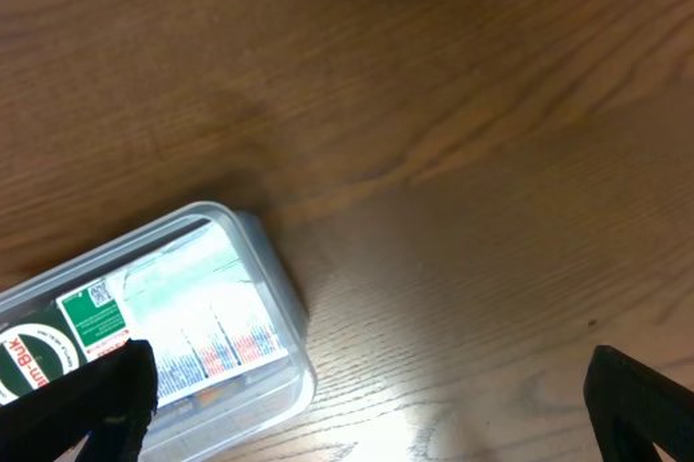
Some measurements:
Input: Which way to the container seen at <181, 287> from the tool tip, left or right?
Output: left
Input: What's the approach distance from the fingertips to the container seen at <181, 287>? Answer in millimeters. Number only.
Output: 158
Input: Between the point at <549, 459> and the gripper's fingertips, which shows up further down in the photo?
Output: the point at <549, 459>
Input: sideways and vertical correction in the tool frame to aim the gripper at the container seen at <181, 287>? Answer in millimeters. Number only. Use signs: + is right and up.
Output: [-120, -81]
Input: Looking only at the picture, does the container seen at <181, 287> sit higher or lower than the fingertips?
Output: higher
